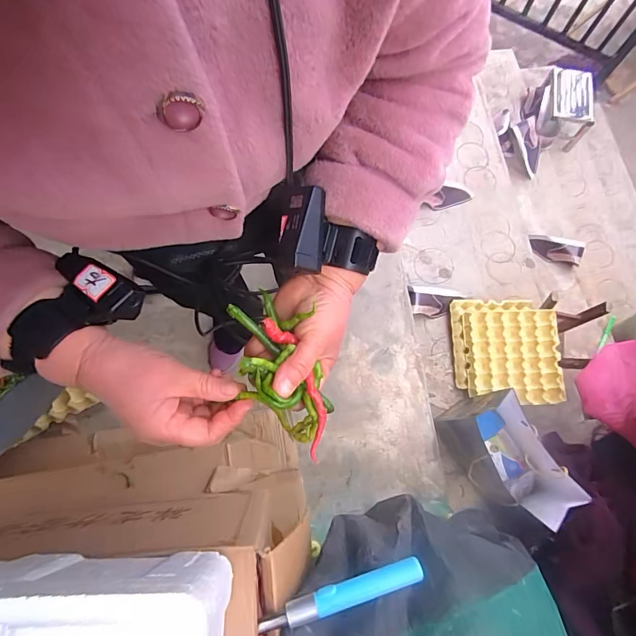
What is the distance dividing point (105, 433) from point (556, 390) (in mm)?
1331

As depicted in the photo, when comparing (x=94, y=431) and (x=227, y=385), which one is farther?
(x=94, y=431)

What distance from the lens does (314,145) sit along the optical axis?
301 millimetres

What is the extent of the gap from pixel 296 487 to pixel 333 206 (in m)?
0.951

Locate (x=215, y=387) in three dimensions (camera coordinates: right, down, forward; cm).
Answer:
(-8.3, 5.6, 32.8)

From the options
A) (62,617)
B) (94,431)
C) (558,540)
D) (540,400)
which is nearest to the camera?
(62,617)

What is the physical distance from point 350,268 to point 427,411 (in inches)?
37.35

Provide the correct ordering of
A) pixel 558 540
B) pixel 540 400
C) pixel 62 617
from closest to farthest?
pixel 62 617 < pixel 558 540 < pixel 540 400

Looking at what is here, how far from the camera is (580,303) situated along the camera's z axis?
1.710m

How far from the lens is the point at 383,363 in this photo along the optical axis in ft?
3.987

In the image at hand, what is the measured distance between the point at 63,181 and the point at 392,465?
1.101m

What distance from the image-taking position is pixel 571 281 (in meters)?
1.769

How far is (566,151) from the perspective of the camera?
6.846 ft

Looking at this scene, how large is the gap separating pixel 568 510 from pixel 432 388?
49.9 centimetres

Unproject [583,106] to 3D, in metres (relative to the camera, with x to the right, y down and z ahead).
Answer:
(1.308, -1.039, 1.998)

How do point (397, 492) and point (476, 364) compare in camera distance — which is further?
point (476, 364)

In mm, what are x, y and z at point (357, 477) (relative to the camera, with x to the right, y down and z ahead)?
(109, 445, 1133)

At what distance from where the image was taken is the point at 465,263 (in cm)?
143.7

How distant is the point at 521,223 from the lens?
1.671 metres

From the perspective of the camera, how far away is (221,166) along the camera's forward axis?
248 mm

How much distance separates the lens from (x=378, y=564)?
51.8cm

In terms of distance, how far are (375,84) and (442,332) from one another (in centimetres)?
114.0

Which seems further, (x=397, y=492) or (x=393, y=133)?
(x=397, y=492)
